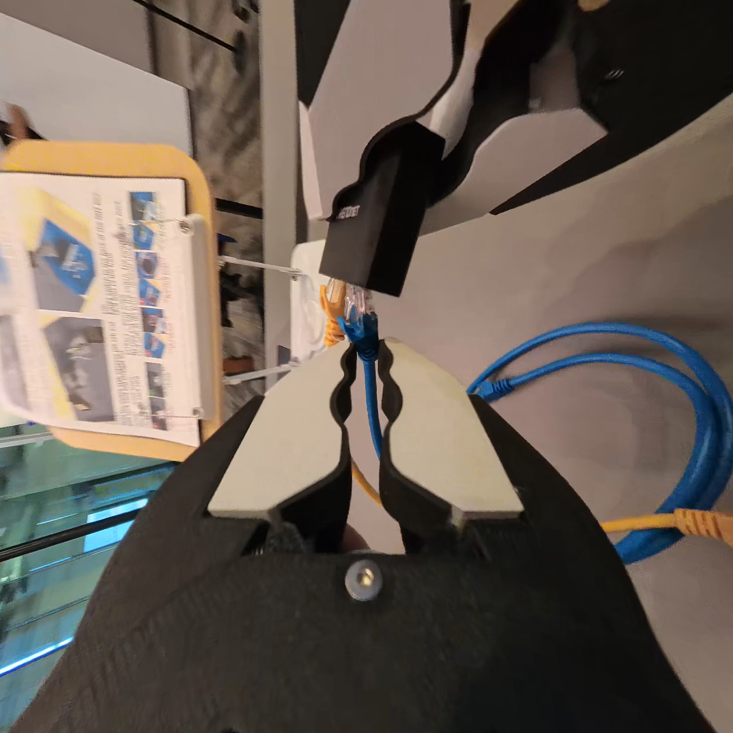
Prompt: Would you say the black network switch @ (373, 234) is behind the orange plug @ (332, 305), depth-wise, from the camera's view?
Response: no

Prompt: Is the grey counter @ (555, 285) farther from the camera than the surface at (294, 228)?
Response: no

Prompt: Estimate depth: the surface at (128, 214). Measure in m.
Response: 0.313 m

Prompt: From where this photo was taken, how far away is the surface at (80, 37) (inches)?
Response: 122.8 in

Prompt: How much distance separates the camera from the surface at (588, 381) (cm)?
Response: 19.7 cm

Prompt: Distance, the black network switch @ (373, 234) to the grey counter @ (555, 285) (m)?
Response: 0.166 m

